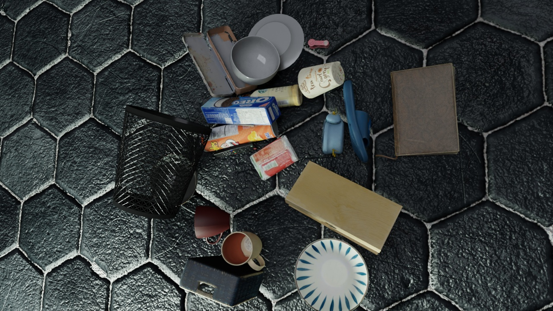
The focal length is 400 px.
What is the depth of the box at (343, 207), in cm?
95.5
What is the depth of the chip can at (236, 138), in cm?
109.1
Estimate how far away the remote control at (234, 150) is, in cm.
110.2
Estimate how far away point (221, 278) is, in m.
0.947
